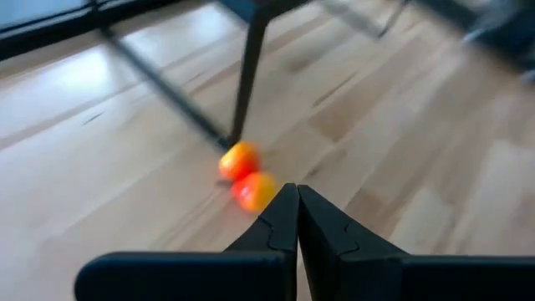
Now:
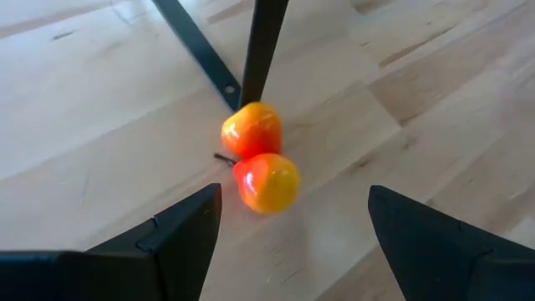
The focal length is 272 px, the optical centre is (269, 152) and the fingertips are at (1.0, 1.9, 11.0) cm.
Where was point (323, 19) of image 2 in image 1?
[271, 81]
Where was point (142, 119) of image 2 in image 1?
[162, 167]
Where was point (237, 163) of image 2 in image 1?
[233, 184]
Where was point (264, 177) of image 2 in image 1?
[254, 188]
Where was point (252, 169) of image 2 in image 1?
[246, 185]
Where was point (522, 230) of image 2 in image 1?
[413, 206]
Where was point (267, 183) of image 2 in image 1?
[257, 191]
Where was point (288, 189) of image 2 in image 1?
[271, 194]
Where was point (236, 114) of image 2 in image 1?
[229, 152]
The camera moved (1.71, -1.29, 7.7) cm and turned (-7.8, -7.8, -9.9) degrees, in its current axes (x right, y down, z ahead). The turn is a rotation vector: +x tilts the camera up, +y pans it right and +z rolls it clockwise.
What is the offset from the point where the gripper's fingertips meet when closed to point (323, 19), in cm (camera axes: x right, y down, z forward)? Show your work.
In image 1: (271, 81)
Lens distortion: small
Corrected for the turn = (271, 81) rotated by (7.8, 7.8, 9.9) degrees = (325, 43)
Shift in y = 43 - 19 = 24 px
Pixels from centre = 43 - 152 = -109 px
Depth = (focal length * move down - pixels from centre * move ahead) / shift = (272 * (-1.29) - (-109) * 7.7) / 24 = (-350.88 - (-839.3)) / 24 = 488.42 / 24 = 20.4 cm
Right of the camera = (x - centre x) * depth / focal length = (323 - 269) * 20.4 / 272 = 4.0 cm
Down from the camera = (y - centre y) * depth / focal length = (19 - 152) * 20.4 / 272 = -10.0 cm
Offset = (right, down, depth) - fingertips = (4.0, -10.0, 20.4) - (1.0, 1.9, 11.0) = (3.0, -11.9, 9.4) cm
Between the fingers? no
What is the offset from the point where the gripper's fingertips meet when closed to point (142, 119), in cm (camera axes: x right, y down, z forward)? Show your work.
In image 1: (162, 167)
Lens distortion: small
Corrected for the turn = (162, 167) rotated by (7.8, 7.8, 9.9) degrees = (204, 115)
Shift in x = 204 - 142 = 62 px
Pixels from centre = 204 - 269 = -65 px
Depth = (focal length * move right - pixels from centre * move ahead) / shift = (272 * 1.71 - (-65) * 7.7) / 62 = (465.12 - (-500.5)) / 62 = 965.62 / 62 = 15.6 cm
Right of the camera = (x - centre x) * depth / focal length = (142 - 269) * 15.6 / 272 = -7.3 cm
Down from the camera = (y - centre y) * depth / focal length = (119 - 152) * 15.6 / 272 = -1.9 cm
Offset = (right, down, depth) - fingertips = (-7.3, -1.9, 15.6) - (1.0, 1.9, 11.0) = (-8.3, -3.8, 4.6) cm
Between the fingers? no
